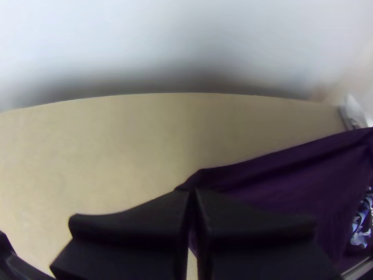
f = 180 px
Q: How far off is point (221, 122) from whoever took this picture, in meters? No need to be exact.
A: 0.24 m
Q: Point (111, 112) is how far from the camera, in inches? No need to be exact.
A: 8 in
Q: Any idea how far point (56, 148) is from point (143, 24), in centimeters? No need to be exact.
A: 31 cm
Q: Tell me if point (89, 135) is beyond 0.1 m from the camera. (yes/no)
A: yes
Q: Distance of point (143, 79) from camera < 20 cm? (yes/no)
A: no
